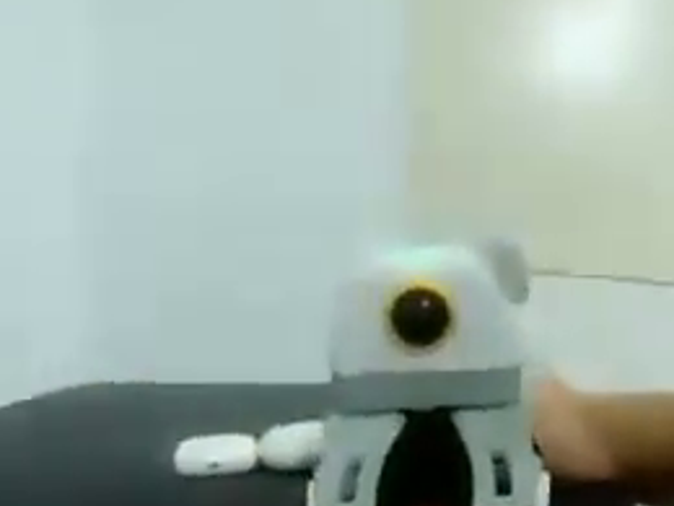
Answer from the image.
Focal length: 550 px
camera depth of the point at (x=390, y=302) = 0.210 m
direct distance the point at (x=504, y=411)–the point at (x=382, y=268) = 0.077 m
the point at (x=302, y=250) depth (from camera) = 0.740 m
